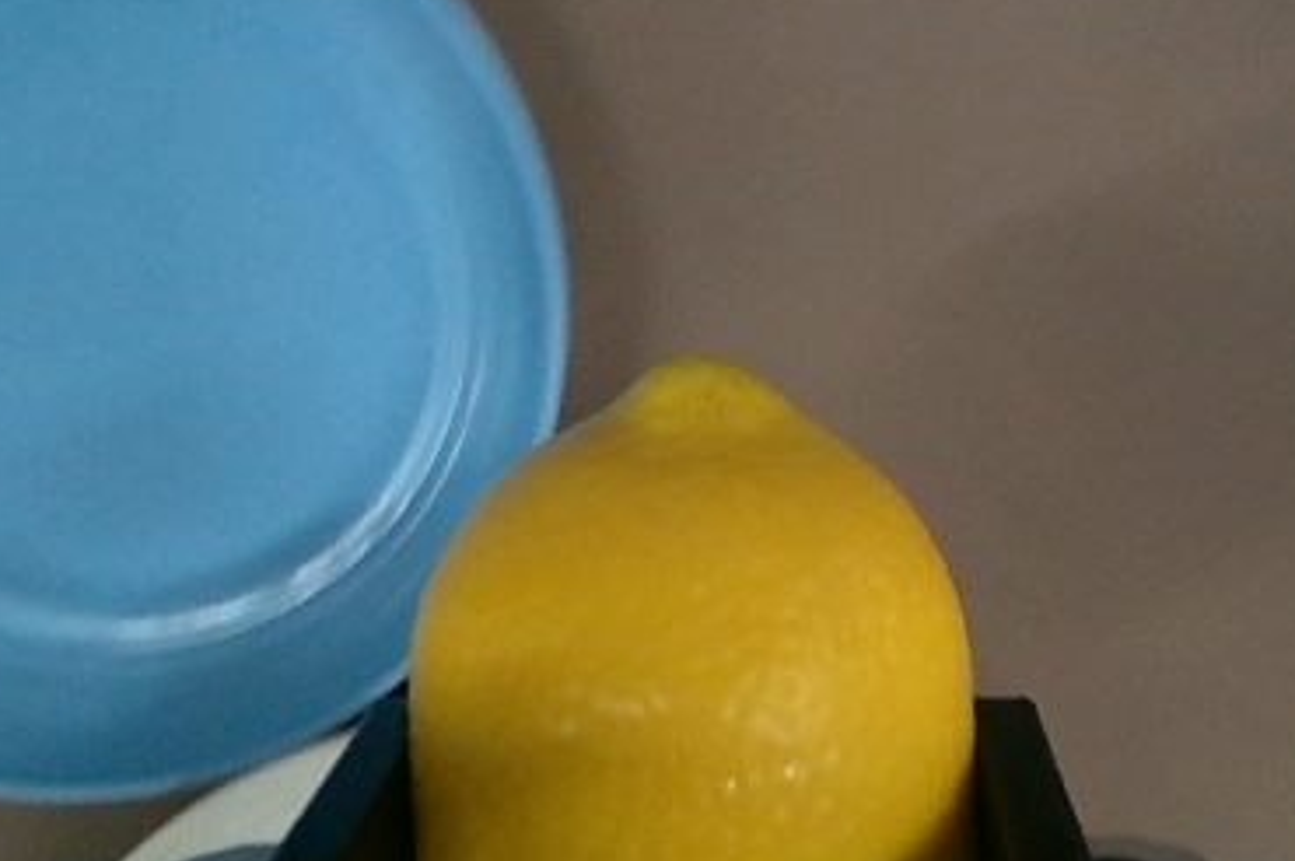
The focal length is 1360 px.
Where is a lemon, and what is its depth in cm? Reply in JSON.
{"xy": [694, 649], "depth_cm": 13.1}
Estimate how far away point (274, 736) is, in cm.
25.9
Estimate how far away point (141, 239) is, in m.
0.269
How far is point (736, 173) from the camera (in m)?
0.285
